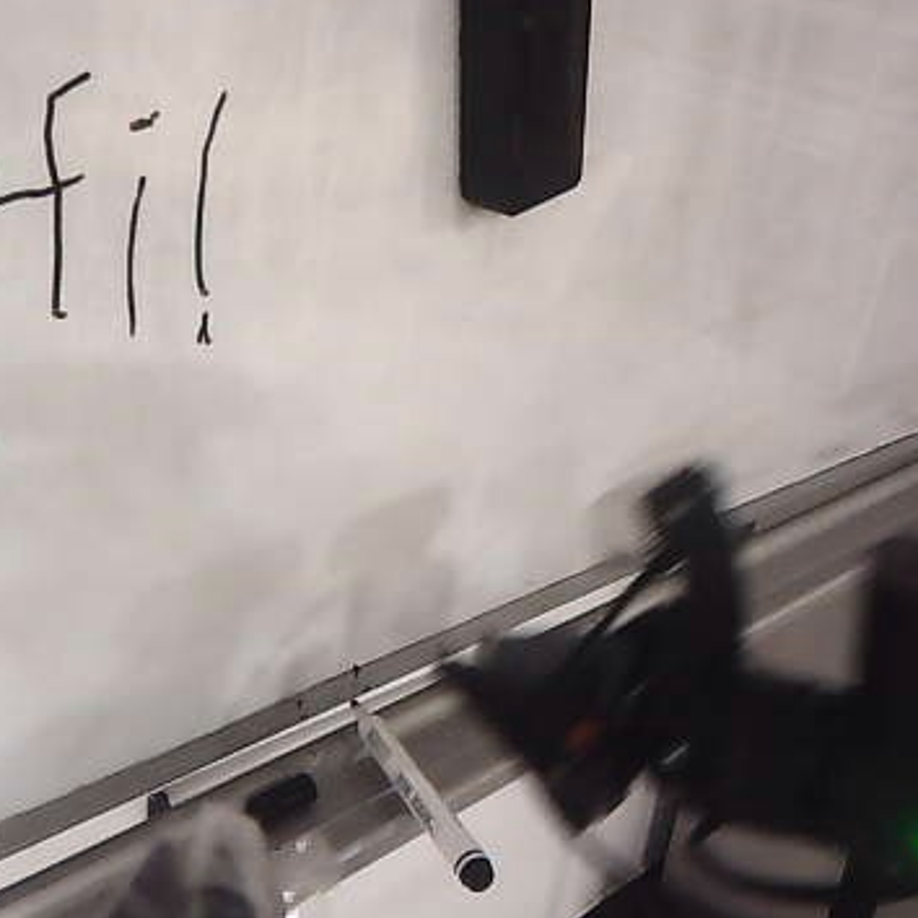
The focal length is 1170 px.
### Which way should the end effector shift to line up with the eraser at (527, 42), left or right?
For the eraser at (527, 42), it's right.

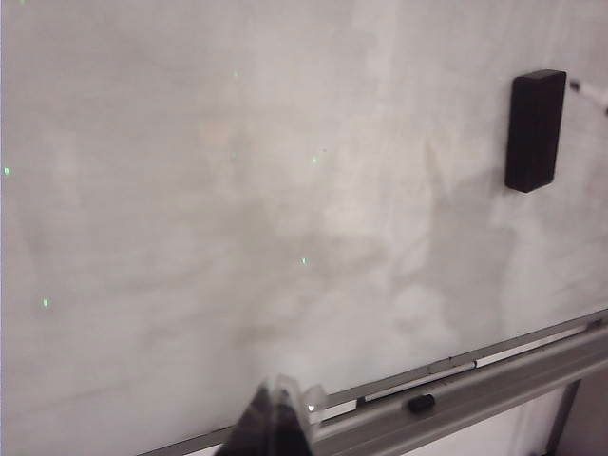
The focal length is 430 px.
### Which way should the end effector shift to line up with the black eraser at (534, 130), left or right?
For the black eraser at (534, 130), it's right.

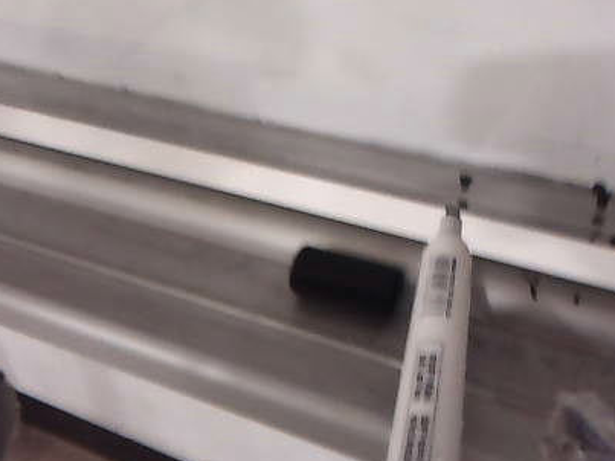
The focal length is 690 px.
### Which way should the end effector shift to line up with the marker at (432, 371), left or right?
For the marker at (432, 371), it's right.

